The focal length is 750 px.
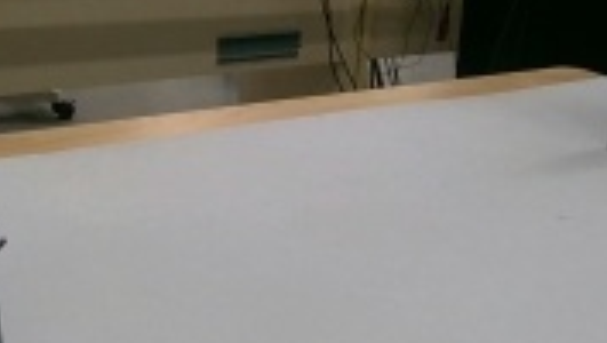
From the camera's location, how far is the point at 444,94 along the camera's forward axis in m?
0.669

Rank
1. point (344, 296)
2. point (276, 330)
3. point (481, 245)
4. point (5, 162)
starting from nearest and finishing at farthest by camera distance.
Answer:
point (276, 330) < point (344, 296) < point (481, 245) < point (5, 162)

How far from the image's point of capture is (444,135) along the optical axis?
1.740 ft

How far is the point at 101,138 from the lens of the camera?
0.532 m

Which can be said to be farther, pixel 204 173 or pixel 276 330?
pixel 204 173

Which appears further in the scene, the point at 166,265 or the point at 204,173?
the point at 204,173

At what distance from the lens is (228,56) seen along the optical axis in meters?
1.686

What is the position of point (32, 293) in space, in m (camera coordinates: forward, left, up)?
(0.310, 0.115, -0.052)

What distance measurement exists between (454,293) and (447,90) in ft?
1.209

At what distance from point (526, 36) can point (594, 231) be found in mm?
1253

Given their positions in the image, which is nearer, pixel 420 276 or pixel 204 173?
pixel 420 276

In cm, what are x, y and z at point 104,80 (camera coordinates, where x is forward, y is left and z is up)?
(156.1, 42.0, 19.0)

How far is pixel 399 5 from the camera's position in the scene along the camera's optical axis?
1.875 meters

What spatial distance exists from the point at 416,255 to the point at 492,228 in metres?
0.059

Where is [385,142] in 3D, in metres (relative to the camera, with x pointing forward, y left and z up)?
(0.512, -0.055, 0.019)

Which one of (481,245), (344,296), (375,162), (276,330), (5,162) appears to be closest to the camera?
(276,330)

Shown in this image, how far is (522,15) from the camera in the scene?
5.189ft

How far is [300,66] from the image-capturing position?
1794 mm

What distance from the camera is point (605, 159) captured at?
0.510 meters

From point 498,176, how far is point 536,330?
17.2 centimetres

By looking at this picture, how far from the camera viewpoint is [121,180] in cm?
42.2

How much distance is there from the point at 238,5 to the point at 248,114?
1101 millimetres

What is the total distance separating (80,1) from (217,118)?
100.0 cm
